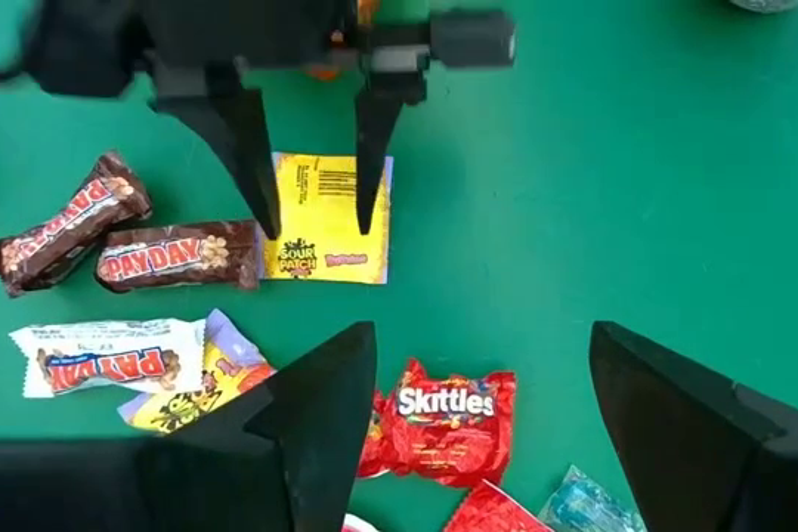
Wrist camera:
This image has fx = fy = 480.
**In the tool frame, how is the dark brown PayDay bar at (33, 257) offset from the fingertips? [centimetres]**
23.2 centimeters left, 3.2 centimeters down, 14.6 centimeters forward

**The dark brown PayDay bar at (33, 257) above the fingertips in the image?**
Yes

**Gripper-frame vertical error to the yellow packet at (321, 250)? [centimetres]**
3.7 centimeters down

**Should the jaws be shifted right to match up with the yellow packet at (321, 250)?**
No

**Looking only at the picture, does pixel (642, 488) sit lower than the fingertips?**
Yes

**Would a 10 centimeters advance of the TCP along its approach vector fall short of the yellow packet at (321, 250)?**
Yes

